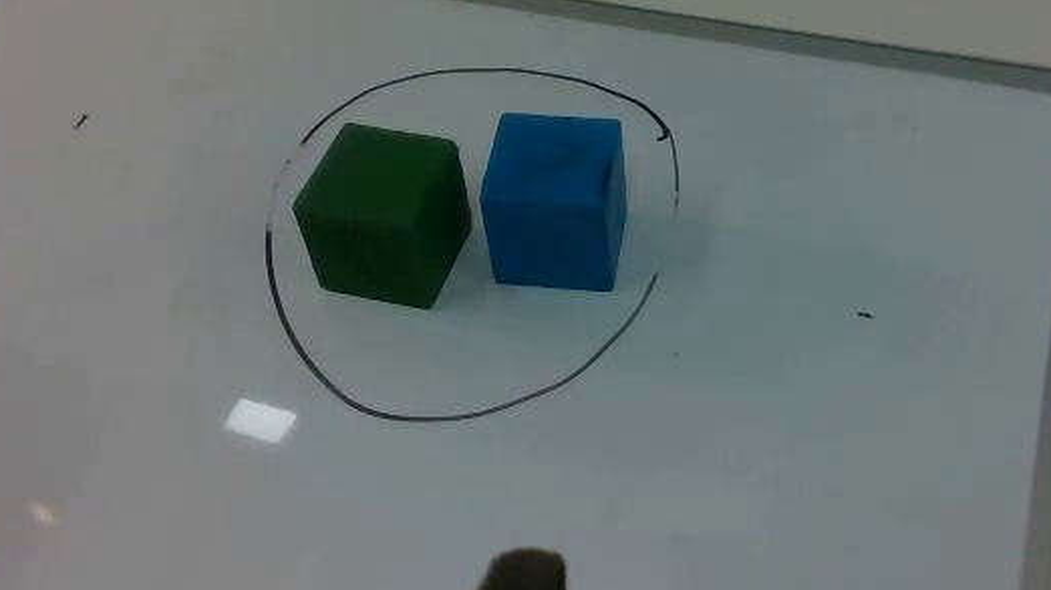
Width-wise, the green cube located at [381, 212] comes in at 7.1cm.
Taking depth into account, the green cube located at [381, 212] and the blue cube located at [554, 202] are 6.5cm apart.
